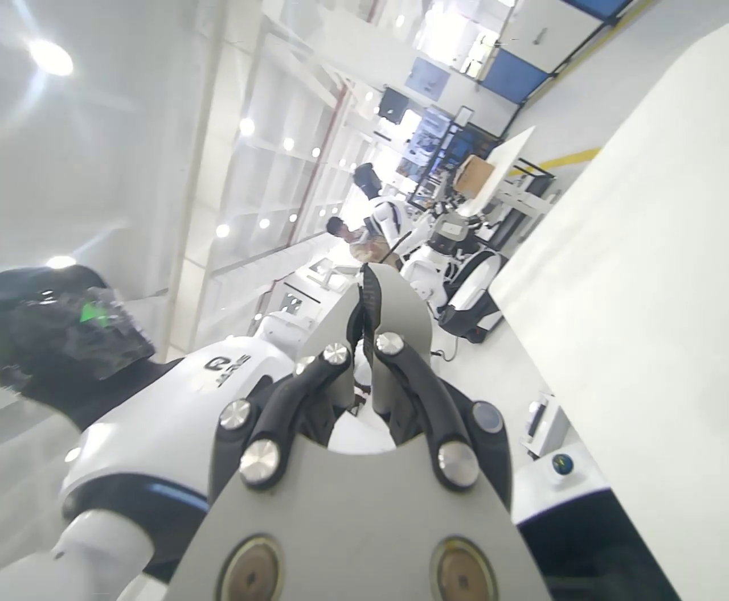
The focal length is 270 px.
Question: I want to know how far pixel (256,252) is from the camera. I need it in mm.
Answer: Its depth is about 5459 mm.

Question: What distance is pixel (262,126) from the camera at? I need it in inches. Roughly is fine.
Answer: Roughly 162 in from the viewpoint.

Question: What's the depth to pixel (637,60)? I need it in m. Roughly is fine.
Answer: Depth: 1.85 m.

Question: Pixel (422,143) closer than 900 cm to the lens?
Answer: Yes

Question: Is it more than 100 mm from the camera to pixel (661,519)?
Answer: Yes

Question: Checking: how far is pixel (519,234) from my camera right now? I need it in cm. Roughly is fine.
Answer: That's 226 cm.

